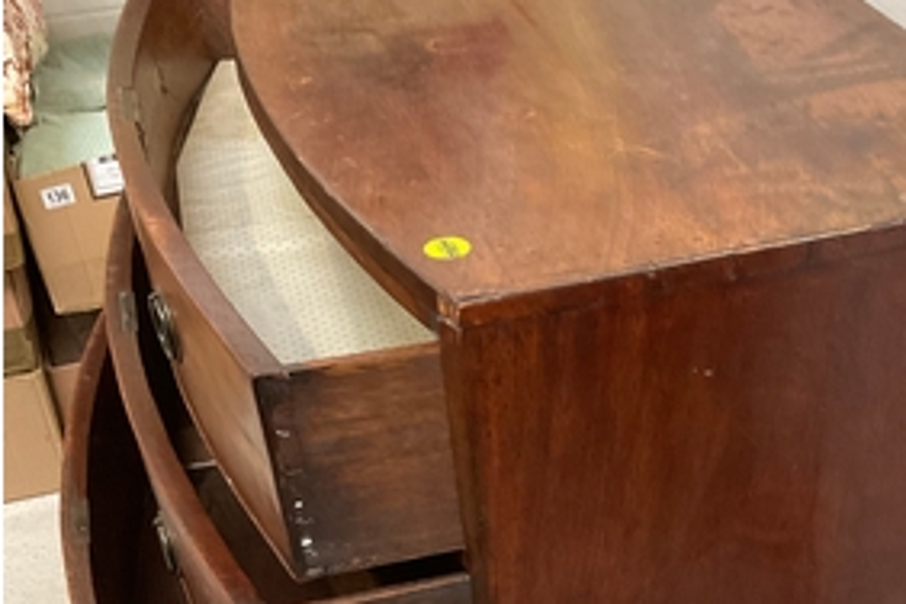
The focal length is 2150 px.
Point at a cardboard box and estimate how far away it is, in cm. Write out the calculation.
Location: (72, 229)
Edges: (69, 168), (72, 310)
Size in the image = sqrt((72 - 69)**2 + (310 - 168)**2) = 142 px
True size ~ 19.7 cm
Depth = focal length * true size / size in the image = 2150 * 19.7 / 142 = 298.3 cm
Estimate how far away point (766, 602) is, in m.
1.842
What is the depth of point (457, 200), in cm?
166.1
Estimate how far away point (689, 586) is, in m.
1.798
